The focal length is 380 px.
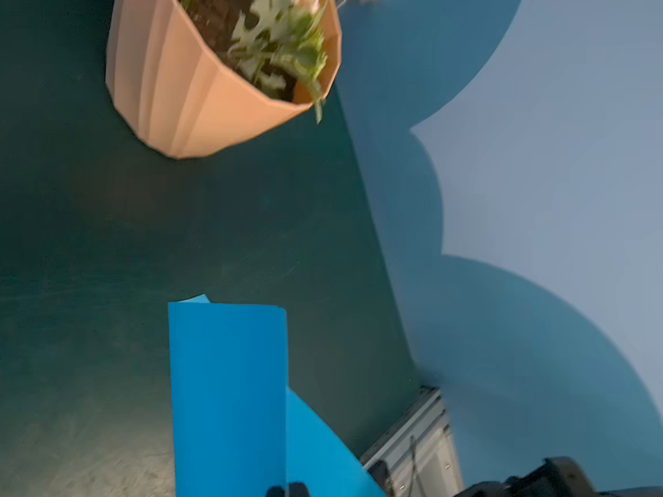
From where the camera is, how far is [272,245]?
522 mm

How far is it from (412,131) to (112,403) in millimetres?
575

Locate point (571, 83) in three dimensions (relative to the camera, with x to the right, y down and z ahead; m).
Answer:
(0.306, -0.199, 0.542)

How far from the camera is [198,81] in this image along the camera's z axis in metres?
0.30

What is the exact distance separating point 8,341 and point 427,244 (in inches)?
24.01

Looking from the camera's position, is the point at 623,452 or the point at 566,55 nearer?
the point at 566,55

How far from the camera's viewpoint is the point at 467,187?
2.124 ft

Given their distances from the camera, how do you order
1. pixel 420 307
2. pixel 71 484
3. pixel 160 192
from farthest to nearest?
pixel 420 307, pixel 160 192, pixel 71 484

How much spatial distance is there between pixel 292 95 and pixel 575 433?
635 millimetres

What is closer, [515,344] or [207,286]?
[207,286]

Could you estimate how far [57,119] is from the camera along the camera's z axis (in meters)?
0.35

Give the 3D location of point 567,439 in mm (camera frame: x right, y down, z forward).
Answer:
(366, 282, 640)

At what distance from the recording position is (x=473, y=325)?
692 mm

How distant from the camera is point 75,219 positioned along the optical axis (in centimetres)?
34.6

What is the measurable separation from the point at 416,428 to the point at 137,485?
489mm

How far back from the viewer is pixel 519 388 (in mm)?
669

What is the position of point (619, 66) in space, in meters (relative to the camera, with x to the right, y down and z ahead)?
(0.341, -0.204, 0.512)

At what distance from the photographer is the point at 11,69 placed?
0.32 m

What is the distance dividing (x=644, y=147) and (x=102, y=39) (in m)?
0.64

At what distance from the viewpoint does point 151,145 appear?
404 millimetres

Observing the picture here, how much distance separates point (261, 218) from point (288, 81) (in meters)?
0.19

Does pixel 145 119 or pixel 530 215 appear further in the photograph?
pixel 530 215

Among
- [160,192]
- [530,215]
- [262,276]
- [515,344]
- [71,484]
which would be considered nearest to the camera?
[71,484]
